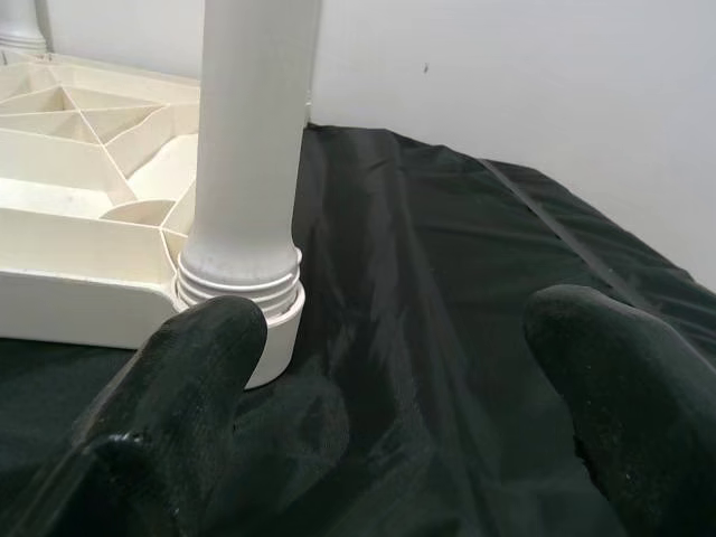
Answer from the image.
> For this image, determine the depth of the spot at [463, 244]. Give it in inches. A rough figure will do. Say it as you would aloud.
fourteen inches
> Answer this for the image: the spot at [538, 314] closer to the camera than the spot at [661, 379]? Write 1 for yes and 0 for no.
0
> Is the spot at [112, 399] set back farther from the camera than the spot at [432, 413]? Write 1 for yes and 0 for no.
0
